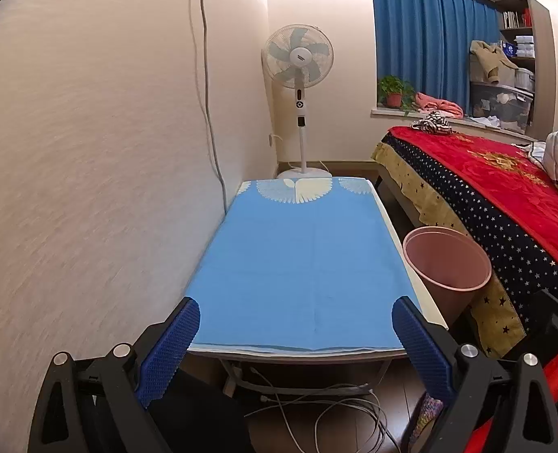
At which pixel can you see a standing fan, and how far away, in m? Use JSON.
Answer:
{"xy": [299, 63], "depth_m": 1.241}

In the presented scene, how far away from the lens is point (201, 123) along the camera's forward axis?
1.827 feet

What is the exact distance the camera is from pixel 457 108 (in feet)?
5.03

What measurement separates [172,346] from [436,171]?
0.92 meters

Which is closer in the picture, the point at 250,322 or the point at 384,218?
the point at 250,322

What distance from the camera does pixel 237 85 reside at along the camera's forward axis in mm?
827

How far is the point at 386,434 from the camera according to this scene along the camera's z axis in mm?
398

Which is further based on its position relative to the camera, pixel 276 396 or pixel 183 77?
pixel 276 396

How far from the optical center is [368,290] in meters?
0.44

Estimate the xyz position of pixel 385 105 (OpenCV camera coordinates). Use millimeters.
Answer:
(881, -1032, 1800)

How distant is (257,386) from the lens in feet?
1.79

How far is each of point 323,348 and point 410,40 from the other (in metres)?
2.79

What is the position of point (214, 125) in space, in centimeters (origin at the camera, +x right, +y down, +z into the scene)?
(-18.2, -27.6, 63.6)

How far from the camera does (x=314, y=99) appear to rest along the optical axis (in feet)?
5.47

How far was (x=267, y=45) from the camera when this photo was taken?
1192mm

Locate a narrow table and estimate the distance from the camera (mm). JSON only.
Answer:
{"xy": [312, 262], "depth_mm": 526}

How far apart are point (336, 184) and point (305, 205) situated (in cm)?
17.8

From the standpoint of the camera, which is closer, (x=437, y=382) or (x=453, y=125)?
(x=437, y=382)

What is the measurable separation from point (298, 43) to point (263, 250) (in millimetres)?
1300
